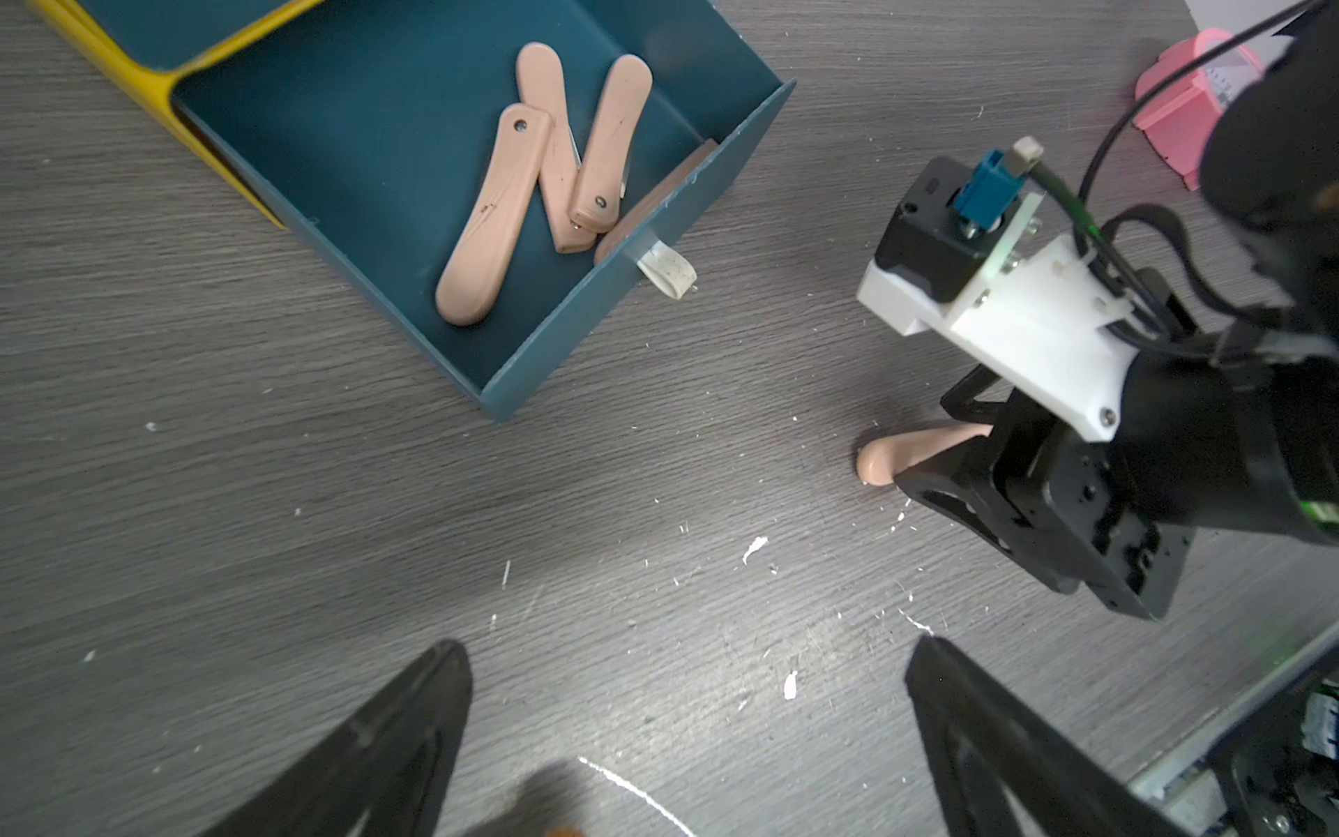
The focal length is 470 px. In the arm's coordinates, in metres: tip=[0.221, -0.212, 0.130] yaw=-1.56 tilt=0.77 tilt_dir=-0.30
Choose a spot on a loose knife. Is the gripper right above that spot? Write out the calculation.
Loose knife: pixel (888, 456)
Going straight down, the gripper lands at: (604, 598)
Offset right in the picture: about 0.142 m
Offset up in the picture: about 0.061 m
Picture right, in the arm's axes = (cos(yaw), sin(yaw)) = (cos(-1.56), sin(-1.56)) = (0.011, -1.000)
Picture up, in the arm's axes = (-sin(yaw), cos(yaw)) = (1.000, 0.011)
Move = offset right * picture right + offset up * picture up = 0.142 * (0.011, -1.000) + 0.061 * (1.000, 0.011) = (0.063, -0.141) m
Target = tip + move = (0.221, -0.212) + (0.063, -0.141) = (0.284, -0.353) m
Distance to move = sqrt(0.063^2 + (-0.141)^2) = 0.154 m
Lined up (within 0.02 m)? 0.154 >= 0.02, so no
